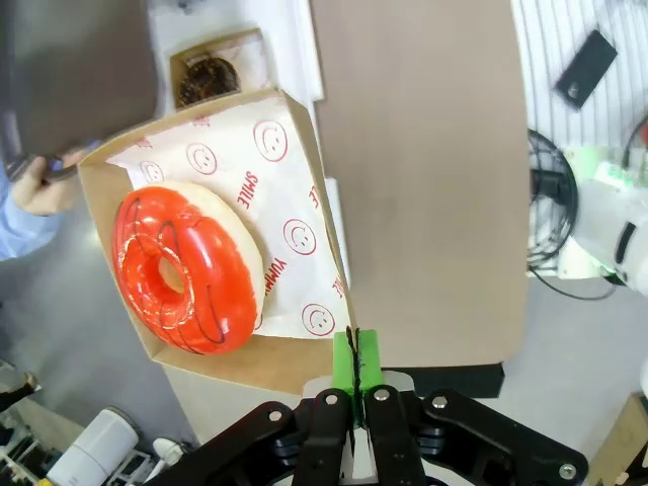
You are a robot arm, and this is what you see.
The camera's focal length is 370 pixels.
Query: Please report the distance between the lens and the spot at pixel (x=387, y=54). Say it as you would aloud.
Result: forty centimetres
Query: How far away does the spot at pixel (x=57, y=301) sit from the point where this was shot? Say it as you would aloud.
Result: two hundred seventeen centimetres
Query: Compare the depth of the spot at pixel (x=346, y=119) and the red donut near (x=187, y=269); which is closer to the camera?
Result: the red donut near (x=187, y=269)
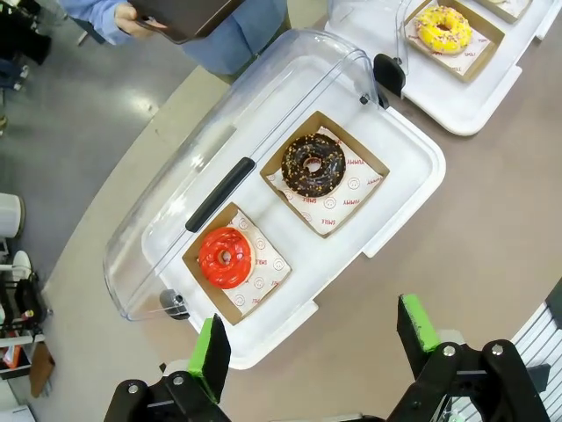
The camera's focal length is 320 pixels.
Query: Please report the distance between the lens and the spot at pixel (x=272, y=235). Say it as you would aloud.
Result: forty-eight centimetres
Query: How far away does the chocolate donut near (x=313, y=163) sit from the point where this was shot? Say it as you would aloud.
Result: forty-five centimetres
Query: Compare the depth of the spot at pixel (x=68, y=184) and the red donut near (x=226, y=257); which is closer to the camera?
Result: the red donut near (x=226, y=257)
